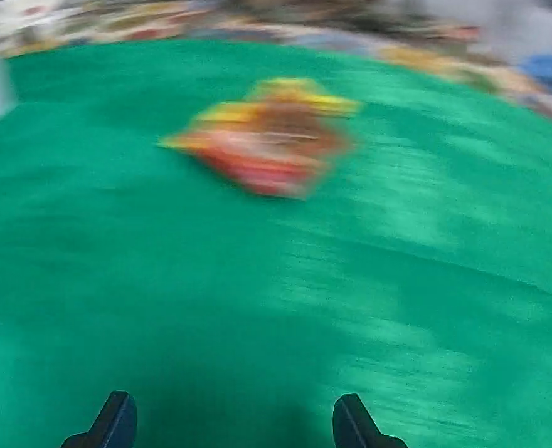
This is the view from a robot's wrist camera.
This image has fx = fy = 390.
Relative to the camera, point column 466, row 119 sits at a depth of 0.361 m.
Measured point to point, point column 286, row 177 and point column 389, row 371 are 0.131 m apart.
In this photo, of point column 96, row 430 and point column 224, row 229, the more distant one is point column 224, row 229.
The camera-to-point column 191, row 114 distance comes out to 0.309 m.
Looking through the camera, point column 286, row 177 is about 0.238 m away.
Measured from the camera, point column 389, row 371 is 0.153 m away.
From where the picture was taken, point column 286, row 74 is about 0.388 m away.
